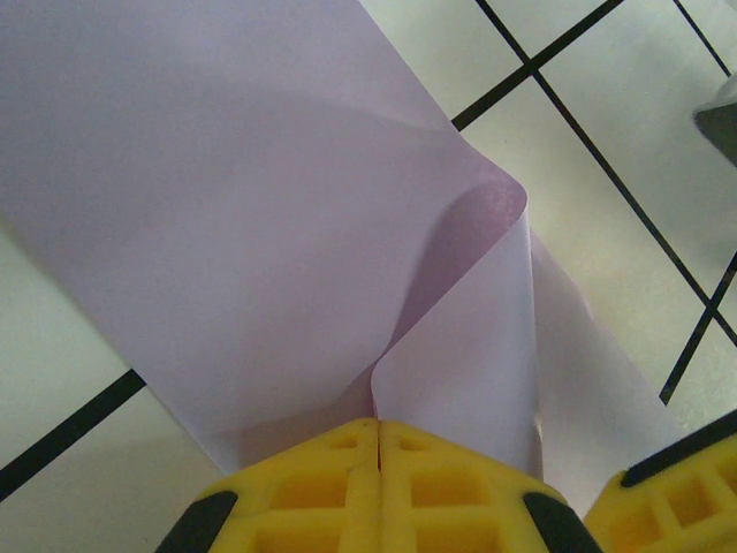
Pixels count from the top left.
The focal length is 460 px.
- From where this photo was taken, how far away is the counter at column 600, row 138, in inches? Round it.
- About 6 in.
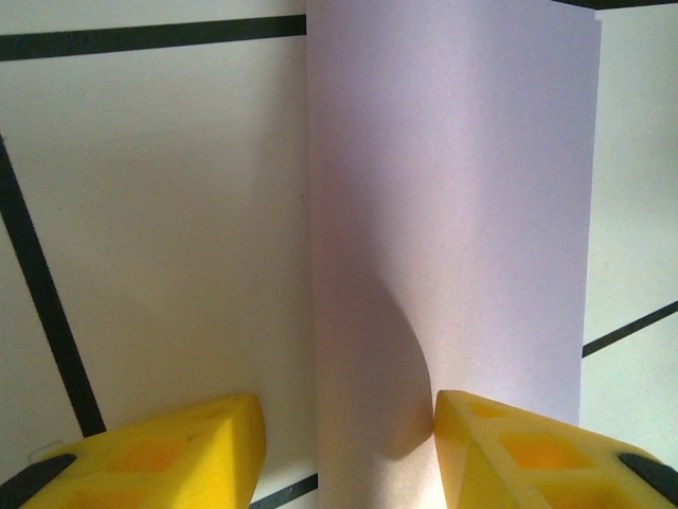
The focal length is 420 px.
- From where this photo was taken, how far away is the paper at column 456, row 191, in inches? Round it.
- About 4 in.
